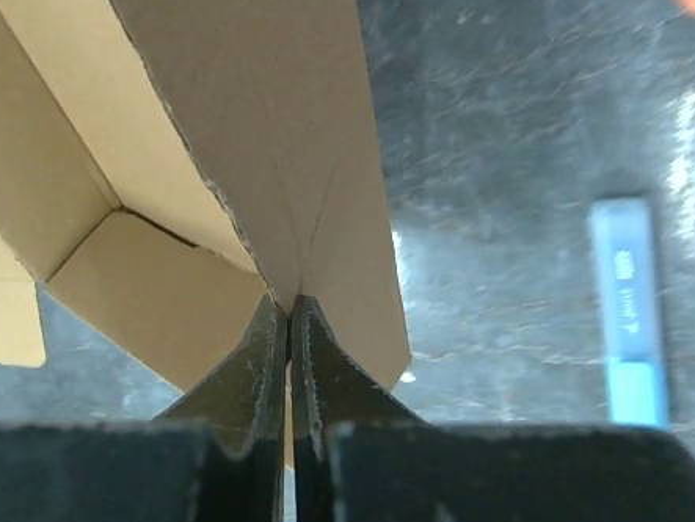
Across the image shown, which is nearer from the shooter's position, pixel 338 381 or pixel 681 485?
pixel 681 485

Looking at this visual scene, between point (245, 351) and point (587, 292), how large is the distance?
0.235m

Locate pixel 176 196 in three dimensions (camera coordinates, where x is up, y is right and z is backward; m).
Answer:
(0.029, -0.078, -0.275)

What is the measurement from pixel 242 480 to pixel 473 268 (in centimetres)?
28.1

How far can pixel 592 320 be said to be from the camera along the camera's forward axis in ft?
0.998

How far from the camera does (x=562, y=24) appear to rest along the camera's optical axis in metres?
0.261

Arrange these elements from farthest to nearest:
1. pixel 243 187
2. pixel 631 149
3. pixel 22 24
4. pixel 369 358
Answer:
pixel 631 149 > pixel 22 24 > pixel 369 358 > pixel 243 187

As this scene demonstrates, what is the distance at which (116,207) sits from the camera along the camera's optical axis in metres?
0.322

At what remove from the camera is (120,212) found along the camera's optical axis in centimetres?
32.1

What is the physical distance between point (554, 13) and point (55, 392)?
17.66 inches

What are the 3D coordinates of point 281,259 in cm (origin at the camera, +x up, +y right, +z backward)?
(0.0, -1.5, -13.6)

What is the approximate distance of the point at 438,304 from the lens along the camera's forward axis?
1.084ft

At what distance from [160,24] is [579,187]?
23.5cm

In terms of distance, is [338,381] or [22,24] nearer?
[338,381]

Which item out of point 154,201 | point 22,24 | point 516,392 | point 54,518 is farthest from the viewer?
point 516,392

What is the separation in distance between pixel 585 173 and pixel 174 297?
0.194 metres

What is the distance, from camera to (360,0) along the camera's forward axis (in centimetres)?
28.6

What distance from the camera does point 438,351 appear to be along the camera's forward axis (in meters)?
0.341

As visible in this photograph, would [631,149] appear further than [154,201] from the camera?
No

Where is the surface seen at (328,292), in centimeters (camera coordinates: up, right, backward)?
(-0.8, -0.5, -16.3)

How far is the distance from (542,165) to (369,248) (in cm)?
13.8

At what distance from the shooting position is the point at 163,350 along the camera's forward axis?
263mm

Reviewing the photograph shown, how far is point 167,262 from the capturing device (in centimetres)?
29.4
